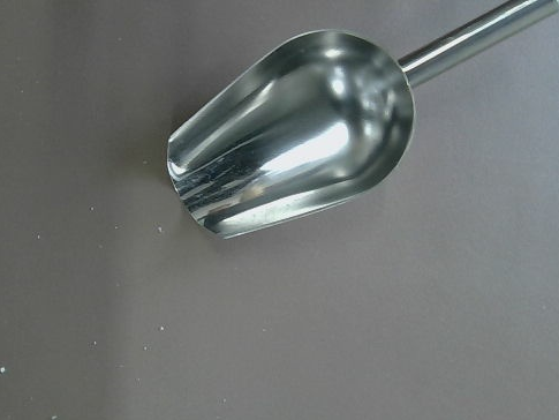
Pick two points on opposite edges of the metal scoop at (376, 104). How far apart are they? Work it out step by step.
Actual span ~ 8.1 cm
Opposite edges: (327, 30), (406, 148)
Span in pixels = sqrt((406 - 327)**2 + (148 - 30)**2) = 142 px
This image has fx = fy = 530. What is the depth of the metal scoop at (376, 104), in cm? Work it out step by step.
Distance from the camera = focal length * actual span / span in pixels = 530 * 8.1 / 142 = 30.2 cm
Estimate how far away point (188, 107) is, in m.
0.339
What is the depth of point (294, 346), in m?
0.347
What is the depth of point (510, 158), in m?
0.351
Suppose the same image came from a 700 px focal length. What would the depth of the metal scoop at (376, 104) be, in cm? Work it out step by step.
Distance from the camera = focal length * actual span / span in pixels = 700 * 8.1 / 142 = 39.9 cm
